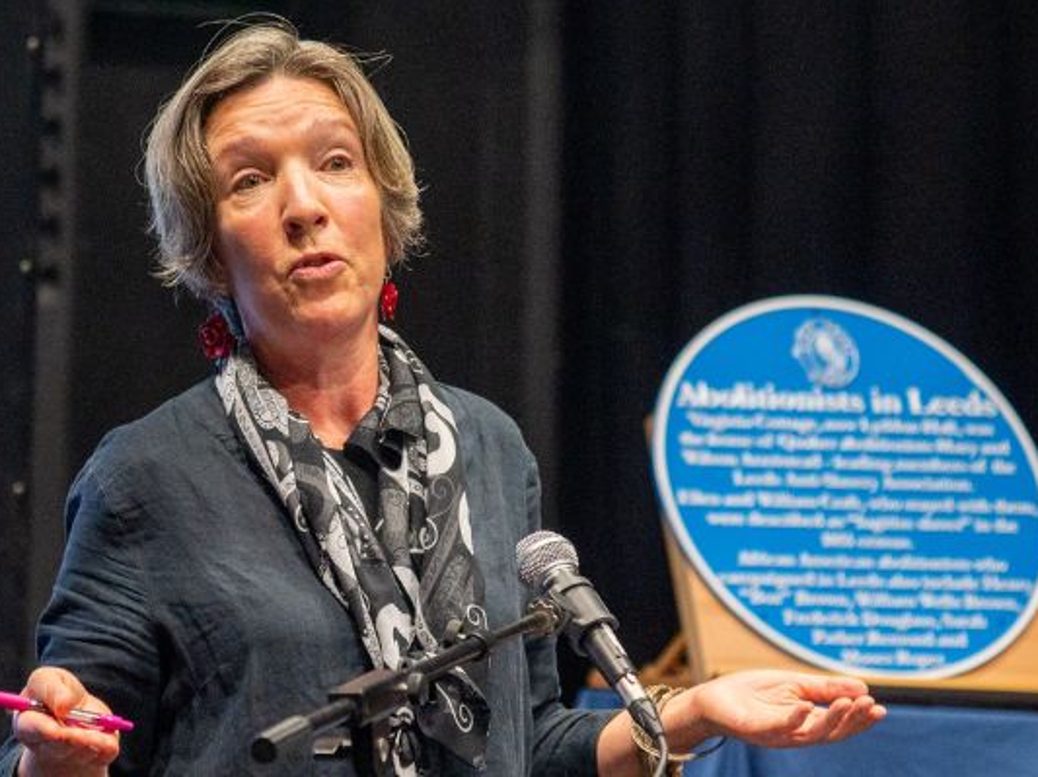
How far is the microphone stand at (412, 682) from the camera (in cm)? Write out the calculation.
Edges: (252, 757), (552, 607)
Actual size across the line of sight ≈ 26.3 cm
Apparent size = √((552 − 252)² + (757 − 607)²) = 335 px
Focal length ≈ 5110 px
Distance = focal length × actual size ÷ apparent size = 5110 × 26.3 ÷ 335 = 401.2 cm
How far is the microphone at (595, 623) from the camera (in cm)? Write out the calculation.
Edges: (534, 532), (653, 739)
Actual size across the line of sight ≈ 19.1 cm
Apparent size = √((653 − 534)² + (739 − 532)²) = 239 px
Distance = focal length × actual size ÷ apparent size = 5110 × 19.1 ÷ 239 = 408.4 cm
